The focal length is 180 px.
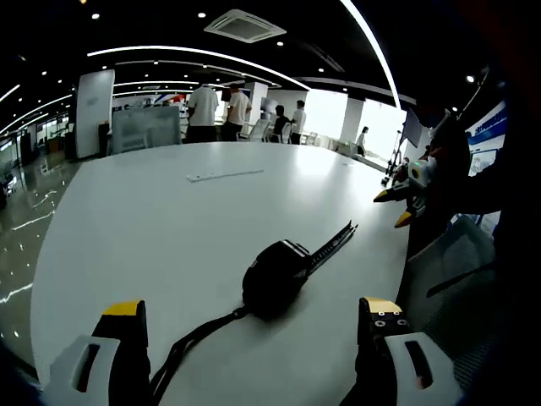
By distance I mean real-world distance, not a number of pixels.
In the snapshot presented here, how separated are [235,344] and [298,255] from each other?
122mm

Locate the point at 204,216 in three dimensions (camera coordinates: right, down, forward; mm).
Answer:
(-114, 7, 344)

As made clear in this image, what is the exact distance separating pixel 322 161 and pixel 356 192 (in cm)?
42.9

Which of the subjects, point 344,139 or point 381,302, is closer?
point 381,302

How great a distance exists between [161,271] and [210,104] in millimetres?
2678

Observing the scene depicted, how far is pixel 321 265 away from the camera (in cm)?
27.8

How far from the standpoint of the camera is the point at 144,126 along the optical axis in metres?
0.821

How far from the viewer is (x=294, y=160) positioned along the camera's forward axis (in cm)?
87.7

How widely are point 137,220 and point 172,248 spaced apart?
0.119 m

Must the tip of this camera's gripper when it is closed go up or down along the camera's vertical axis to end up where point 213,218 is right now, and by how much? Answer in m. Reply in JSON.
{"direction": "up", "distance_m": 0.049}

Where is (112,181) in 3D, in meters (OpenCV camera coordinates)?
(-0.473, -0.102, 0.413)

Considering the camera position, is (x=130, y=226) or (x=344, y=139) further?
(x=344, y=139)

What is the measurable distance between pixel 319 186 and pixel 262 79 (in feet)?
21.585

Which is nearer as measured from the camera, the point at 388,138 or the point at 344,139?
the point at 388,138

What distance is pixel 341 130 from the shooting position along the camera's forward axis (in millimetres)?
5290

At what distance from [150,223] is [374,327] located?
358 millimetres

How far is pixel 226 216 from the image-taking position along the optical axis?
35.8 centimetres

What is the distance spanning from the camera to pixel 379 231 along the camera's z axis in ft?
1.324

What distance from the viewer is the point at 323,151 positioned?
1.348 meters

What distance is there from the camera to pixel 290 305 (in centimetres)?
20.8

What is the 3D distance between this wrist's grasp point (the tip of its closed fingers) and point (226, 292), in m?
0.116

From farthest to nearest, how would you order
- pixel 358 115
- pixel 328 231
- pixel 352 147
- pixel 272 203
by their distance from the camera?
pixel 358 115
pixel 352 147
pixel 272 203
pixel 328 231

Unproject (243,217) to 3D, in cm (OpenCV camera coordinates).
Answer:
(-3.9, 0.9, 36.2)

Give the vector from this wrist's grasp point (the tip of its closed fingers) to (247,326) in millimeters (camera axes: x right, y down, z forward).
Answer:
(-21, 72, 60)

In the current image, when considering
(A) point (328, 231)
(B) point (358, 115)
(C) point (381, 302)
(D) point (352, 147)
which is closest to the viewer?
(C) point (381, 302)

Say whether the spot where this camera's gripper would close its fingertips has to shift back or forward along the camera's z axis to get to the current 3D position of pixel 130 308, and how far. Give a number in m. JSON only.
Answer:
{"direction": "back", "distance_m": 0.046}

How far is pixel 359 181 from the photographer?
2.561 ft
